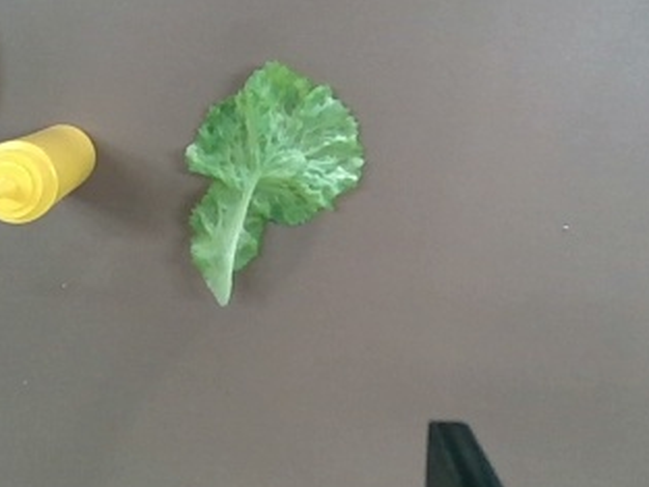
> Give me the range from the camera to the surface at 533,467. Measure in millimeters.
665 millimeters
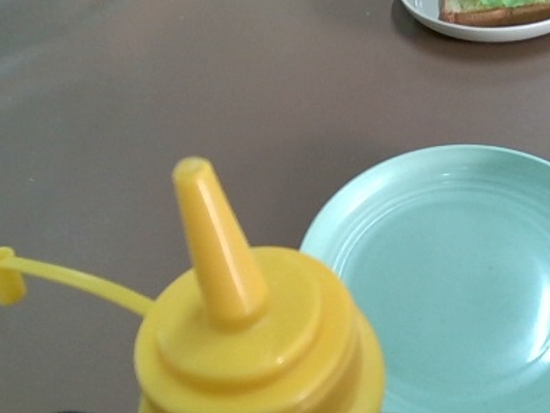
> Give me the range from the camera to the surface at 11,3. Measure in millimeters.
776 millimeters
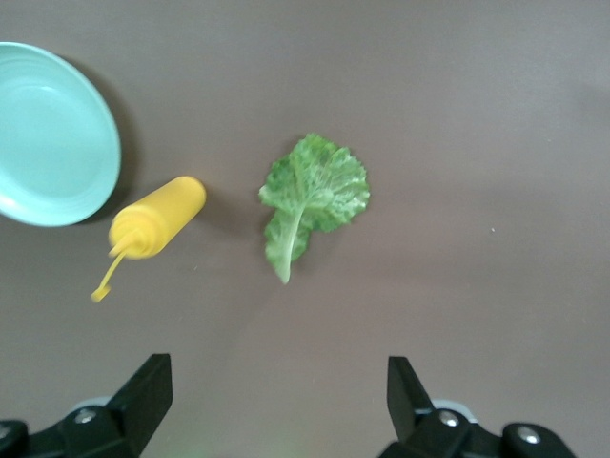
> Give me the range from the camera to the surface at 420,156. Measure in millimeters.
426 millimeters
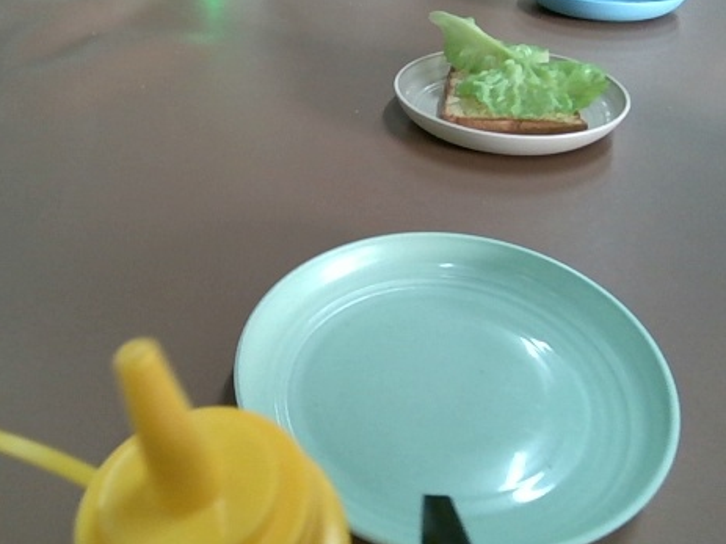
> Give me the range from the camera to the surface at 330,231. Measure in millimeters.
412 millimeters
